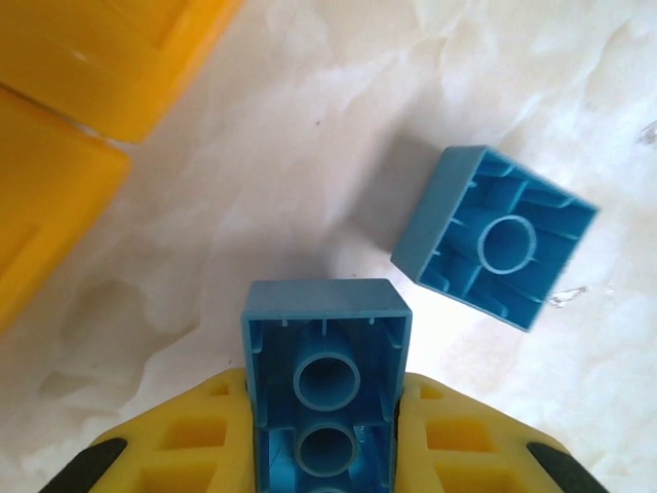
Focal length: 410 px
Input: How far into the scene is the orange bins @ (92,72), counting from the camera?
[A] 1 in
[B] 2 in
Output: B
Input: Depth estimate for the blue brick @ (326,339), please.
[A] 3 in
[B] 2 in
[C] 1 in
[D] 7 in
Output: A
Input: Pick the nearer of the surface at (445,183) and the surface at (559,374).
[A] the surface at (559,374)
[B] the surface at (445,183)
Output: B
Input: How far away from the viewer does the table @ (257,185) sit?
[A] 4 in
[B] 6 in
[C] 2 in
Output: A
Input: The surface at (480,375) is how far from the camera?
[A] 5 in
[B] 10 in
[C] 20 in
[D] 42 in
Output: A
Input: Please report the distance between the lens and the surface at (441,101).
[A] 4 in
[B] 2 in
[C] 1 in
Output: A
